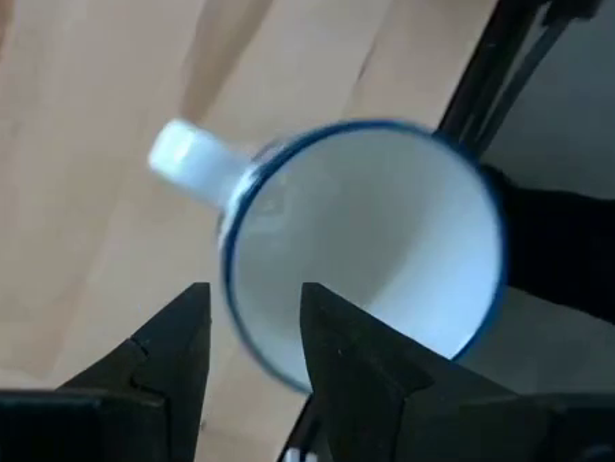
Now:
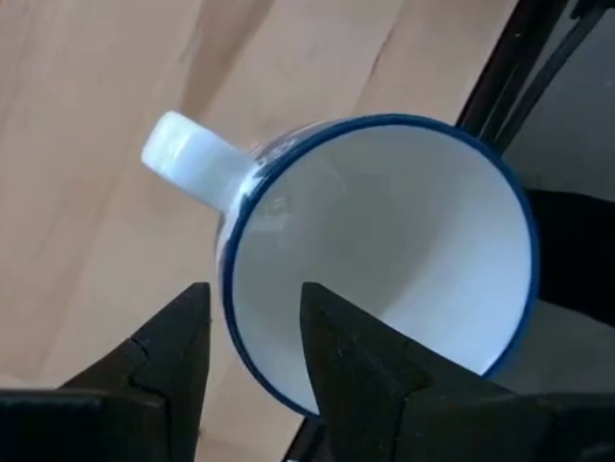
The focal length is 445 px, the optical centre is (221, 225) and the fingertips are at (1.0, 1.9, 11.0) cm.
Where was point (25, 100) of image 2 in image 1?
[36, 110]
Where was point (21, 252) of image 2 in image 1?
[33, 254]
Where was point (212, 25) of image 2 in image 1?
[210, 34]
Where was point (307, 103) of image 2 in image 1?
[299, 108]
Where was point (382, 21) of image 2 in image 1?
[366, 30]
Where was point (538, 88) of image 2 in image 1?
[514, 91]
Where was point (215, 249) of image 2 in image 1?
[216, 240]
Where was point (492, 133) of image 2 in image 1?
[473, 134]
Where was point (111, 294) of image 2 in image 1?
[118, 291]
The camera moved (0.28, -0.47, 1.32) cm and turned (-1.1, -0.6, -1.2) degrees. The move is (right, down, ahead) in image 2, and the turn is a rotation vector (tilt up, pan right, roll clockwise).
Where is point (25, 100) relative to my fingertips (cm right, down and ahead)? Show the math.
Match in image 1: (36, 110)
Lens distortion: small
Without the rotation = (36, 110) rotated by (1.1, 0.6, 1.2) degrees = (43, 98)
Disparity in x = 43 - 25 = 18 px
Pixels from centre = 43 - 221 = -178 px
Depth = (focal length · move right - pixels from centre · move ahead) / disparity = (445 · 0.28 - (-178) · 1.32) / 18 = (124.6 - (-234.96)) / 18 = 359.56 / 18 = 20.0 cm
Right of the camera = (x - centre x) · depth / focal length = (25 - 221) · 20.0 / 445 = -8.8 cm
Down from the camera = (y - centre y) · depth / focal length = (100 - 225) · 20.0 / 445 = -5.6 cm
Offset = (right, down, depth) - fingertips = (-8.8, -5.6, 20.0) - (1.0, 1.9, 11.0) = (-9.8, -7.5, 9.0) cm
Between the fingers? no
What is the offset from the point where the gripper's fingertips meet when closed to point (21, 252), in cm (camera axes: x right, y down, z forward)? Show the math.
Match in image 1: (33, 254)
Lens distortion: small
Without the rotation = (33, 254) rotated by (1.1, 0.6, 1.2) degrees = (38, 241)
Disparity in x = 38 - 21 = 17 px
Pixels from centre = 38 - 221 = -183 px
Depth = (focal length · move right - pixels from centre · move ahead) / disparity = (445 · 0.28 - (-183) · 1.32) / 17 = (124.6 - (-241.56)) / 17 = 366.16 / 17 = 21.5 cm
Right of the camera = (x - centre x) · depth / focal length = (21 - 221) · 21.5 / 445 = -9.7 cm
Down from the camera = (y - centre y) · depth / focal length = (252 - 225) · 21.5 / 445 = 1.3 cm
Offset = (right, down, depth) - fingertips = (-9.7, 1.3, 21.5) - (1.0, 1.9, 11.0) = (-10.7, -0.6, 10.5) cm
Between the fingers? no
